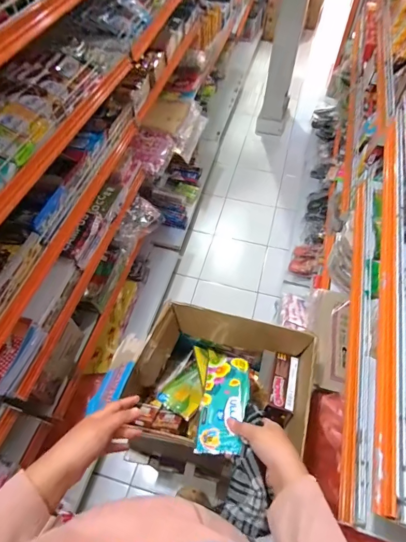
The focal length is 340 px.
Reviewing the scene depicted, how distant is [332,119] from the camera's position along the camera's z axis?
209.0cm

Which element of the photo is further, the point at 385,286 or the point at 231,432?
the point at 385,286

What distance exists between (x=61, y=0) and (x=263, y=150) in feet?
5.757

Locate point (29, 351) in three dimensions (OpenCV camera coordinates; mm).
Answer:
(-424, 197, 824)

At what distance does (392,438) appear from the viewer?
0.446 m

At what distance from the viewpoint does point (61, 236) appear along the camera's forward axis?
2.758ft

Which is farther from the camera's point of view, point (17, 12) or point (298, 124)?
point (298, 124)

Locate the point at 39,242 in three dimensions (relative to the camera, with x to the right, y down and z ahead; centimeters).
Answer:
(-37.3, -6.5, 76.7)

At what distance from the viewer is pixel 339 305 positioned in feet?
2.994

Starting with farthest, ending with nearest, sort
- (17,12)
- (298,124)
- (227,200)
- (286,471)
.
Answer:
(298,124) > (227,200) > (17,12) > (286,471)

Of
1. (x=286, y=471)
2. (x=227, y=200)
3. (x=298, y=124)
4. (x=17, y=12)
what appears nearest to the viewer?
(x=286, y=471)

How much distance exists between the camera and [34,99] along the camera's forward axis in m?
0.755

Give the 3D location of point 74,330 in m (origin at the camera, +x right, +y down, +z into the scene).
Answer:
(-0.406, 0.190, 1.068)

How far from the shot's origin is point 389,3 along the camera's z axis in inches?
49.52

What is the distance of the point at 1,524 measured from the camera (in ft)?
1.133

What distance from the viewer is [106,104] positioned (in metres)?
1.048

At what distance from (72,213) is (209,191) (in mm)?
1208

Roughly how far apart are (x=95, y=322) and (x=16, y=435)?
1.356 ft

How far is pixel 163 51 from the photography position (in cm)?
129.1

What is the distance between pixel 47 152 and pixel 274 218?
55.52 inches

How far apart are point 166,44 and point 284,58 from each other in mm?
975

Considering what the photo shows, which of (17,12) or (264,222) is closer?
(17,12)

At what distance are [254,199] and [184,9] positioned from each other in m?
0.956
